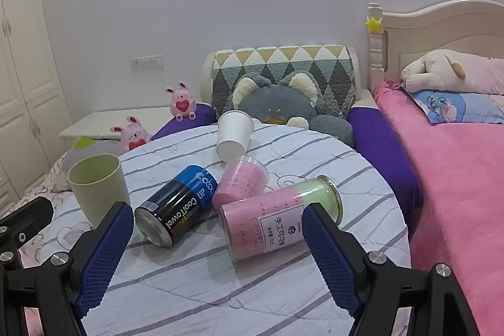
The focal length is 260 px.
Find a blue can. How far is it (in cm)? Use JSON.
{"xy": [170, 211], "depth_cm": 29.7}
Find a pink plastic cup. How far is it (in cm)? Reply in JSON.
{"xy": [245, 177], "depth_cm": 33.1}
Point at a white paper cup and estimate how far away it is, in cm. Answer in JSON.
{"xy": [235, 124], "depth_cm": 48.0}
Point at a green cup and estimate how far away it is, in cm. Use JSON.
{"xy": [97, 183], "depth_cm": 28.8}
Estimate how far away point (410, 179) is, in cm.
51.6
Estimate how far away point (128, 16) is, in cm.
141.2
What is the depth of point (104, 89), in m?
1.756
